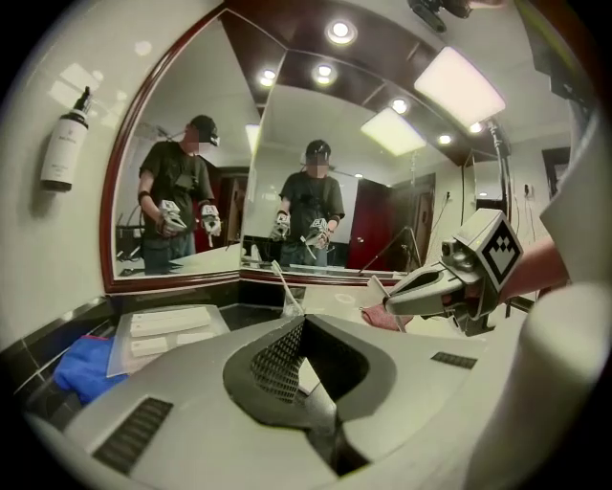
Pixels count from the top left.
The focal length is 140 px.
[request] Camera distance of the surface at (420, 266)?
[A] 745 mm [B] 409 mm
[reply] A
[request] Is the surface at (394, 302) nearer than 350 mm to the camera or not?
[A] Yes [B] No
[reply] A
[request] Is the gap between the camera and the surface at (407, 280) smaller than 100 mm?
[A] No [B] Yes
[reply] A
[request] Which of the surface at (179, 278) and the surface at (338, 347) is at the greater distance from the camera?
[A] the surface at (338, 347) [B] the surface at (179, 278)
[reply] B
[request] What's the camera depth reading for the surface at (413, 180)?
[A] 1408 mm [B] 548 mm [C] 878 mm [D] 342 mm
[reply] C
